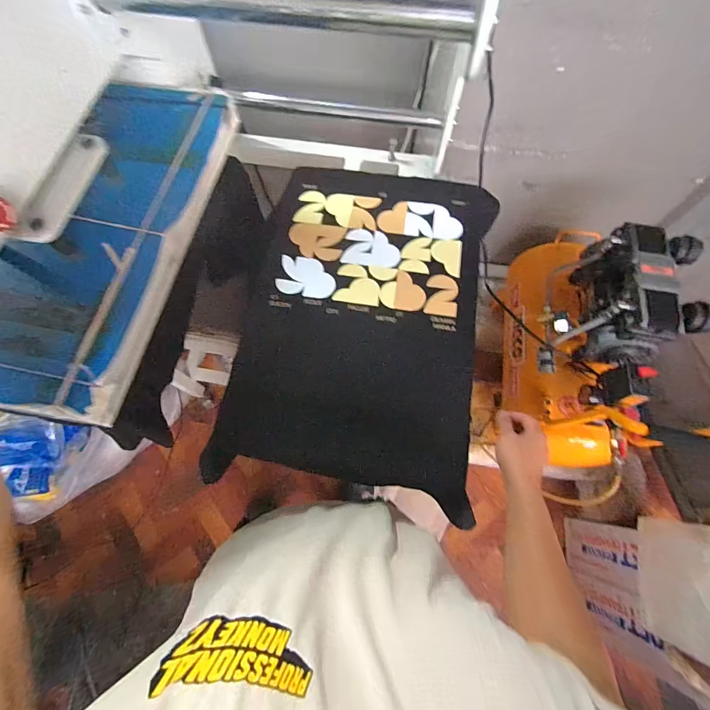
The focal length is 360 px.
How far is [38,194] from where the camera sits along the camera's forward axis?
458 millimetres

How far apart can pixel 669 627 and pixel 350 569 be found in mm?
962

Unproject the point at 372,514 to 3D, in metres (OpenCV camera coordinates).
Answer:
(0.025, 0.228, 0.522)

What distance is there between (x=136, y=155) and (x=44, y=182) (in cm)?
13.6

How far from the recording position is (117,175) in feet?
1.746

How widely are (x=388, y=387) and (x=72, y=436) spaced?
0.837 meters

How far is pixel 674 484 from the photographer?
4.095 feet

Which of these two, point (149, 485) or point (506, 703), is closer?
point (506, 703)

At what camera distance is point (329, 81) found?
0.830 m

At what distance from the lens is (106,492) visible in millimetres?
1352

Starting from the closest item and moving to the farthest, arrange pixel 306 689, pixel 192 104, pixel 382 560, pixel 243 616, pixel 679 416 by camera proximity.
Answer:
pixel 306 689 < pixel 243 616 < pixel 382 560 < pixel 192 104 < pixel 679 416

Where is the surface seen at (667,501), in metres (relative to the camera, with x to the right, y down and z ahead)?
(1.103, 0.513, 1.289)

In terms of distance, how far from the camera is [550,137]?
931mm

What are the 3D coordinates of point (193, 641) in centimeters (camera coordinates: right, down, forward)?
(-10.4, 18.4, 23.5)

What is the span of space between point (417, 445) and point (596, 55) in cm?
91.4

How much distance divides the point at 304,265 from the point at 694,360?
1.239 metres

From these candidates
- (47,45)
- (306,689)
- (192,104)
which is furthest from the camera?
(192,104)

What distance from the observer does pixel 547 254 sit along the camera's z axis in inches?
41.42

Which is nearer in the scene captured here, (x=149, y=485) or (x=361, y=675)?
(x=361, y=675)

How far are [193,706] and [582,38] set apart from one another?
1.166m

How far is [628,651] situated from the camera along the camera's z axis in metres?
0.976

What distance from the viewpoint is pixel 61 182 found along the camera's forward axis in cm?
48.2

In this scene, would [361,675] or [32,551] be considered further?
[32,551]
